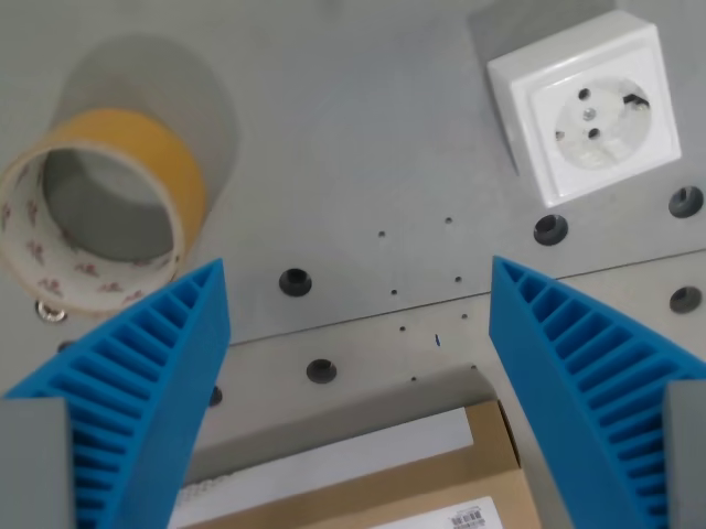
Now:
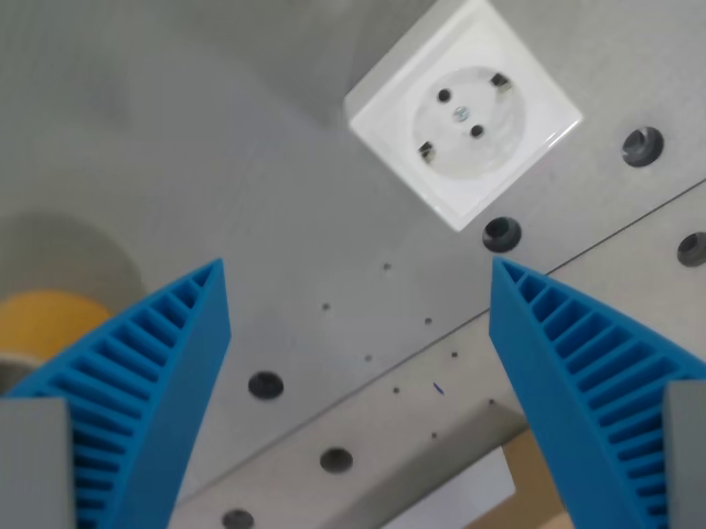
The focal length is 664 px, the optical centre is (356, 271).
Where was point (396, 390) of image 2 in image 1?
[402, 329]
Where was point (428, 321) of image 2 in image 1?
[458, 279]
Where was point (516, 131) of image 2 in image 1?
[630, 146]
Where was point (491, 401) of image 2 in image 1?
[473, 366]
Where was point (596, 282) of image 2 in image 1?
[601, 298]
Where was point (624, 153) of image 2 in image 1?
[670, 202]
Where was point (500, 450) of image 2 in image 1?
[462, 408]
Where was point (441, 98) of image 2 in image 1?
[581, 95]
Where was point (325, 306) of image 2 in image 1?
[381, 233]
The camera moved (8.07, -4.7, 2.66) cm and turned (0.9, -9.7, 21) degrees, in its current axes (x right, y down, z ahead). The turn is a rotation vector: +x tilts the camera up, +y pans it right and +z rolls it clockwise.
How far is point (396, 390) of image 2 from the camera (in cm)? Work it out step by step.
In image 1: (402, 329)
Lens distortion: small
Without the rotation = (402, 329) rotated by (-0.9, 9.7, -21) degrees = (535, 299)
Disparity in x = 535 - 396 = 139 px
Pixels from centre = 535 - 356 = 179 px
Depth = (focal length * move right - pixels from centre * move ahead) / disparity = (664 * 8.07 - 179 * 2.66) / 139 = (5358.48 - 476.14) / 139 = 4882.34 / 139 = 35.1 cm
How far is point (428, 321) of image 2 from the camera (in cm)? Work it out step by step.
In image 1: (458, 279)
Lens distortion: small
Without the rotation = (458, 279) rotated by (-0.9, 9.7, -21) degrees = (572, 230)
Disparity in x = 572 - 428 = 144 px
Pixels from centre = 572 - 356 = 216 px
Depth = (focal length * move right - pixels from centre * move ahead) / disparity = (664 * 8.07 - 216 * 2.66) / 144 = (5358.48 - 574.56) / 144 = 4783.92 / 144 = 33.2 cm
